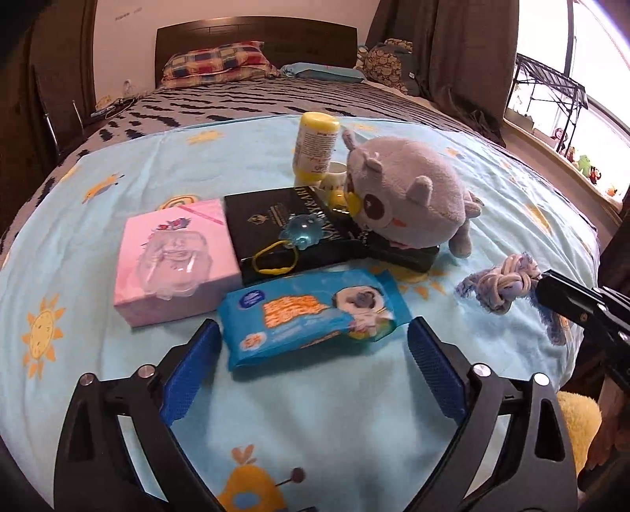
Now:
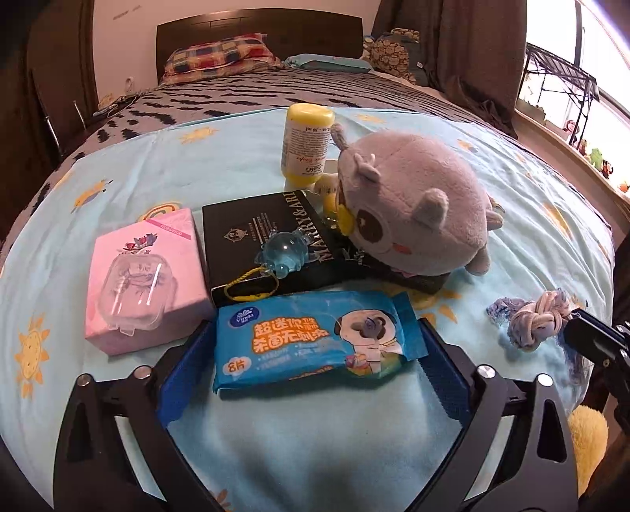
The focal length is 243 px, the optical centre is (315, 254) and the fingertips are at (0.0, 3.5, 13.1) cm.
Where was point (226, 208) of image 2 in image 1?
[246, 199]
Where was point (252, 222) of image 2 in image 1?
[271, 210]
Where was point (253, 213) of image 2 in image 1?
[271, 203]
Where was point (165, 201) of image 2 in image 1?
[183, 193]
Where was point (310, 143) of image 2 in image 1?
[320, 146]
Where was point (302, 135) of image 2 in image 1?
[314, 138]
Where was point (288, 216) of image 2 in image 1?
[300, 206]
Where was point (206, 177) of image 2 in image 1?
[219, 174]
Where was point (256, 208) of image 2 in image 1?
[273, 199]
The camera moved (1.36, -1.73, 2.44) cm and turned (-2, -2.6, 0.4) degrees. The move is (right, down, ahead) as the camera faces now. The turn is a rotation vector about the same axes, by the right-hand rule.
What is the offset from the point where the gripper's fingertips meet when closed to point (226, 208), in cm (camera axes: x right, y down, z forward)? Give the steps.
Same point in image 1: (246, 199)
Lens distortion: small
With the camera's turn undone = (246, 199) rotated by (2, 2.6, -0.4) degrees = (257, 191)
Parallax in x = 257 − 226 = 31 px
Pixels from centre = 257 − 315 = -58 px
Depth = (focal length × move right − pixels from centre × move ahead) / parallax = (243 × 1.36 − (-58) × 2.44) / 31 = (330.48 − (-141.52)) / 31 = 472 / 31 = 15.2 cm
Right of the camera ≈ -5.9 cm
Down from the camera ≈ -3.0 cm
Offset = (right, down, depth) − fingertips = (-5.9, -3.0, 15.2) − (0.0, 3.5, 13.1) = (-5.9, -6.5, 2.1) cm
Between the fingers? no
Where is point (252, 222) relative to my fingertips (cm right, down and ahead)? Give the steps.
Same point in image 1: (271, 210)
Lens distortion: small
With the camera's turn undone = (271, 210) rotated by (2, 2.6, -0.4) degrees = (282, 202)
Parallax in x = 282 − 252 = 30 px
Pixels from centre = 282 − 315 = -33 px
Depth = (focal length × move right − pixels from centre × move ahead) / parallax = (243 × 1.36 − (-33) × 2.44) / 30 = (330.48 − (-80.52)) / 30 = 411 / 30 = 13.7 cm
Right of the camera = (x − centre x) × depth / focal length = (252 − 315) × 13.7 / 243 = -3.6 cm
Down from the camera = (y − centre y) × depth / focal length = (222 − 254) × 13.7 / 243 = -1.8 cm
Offset = (right, down, depth) − fingertips = (-3.6, -1.8, 13.7) − (0.0, 3.5, 13.1) = (-3.6, -5.3, 0.6) cm
Between the fingers? no
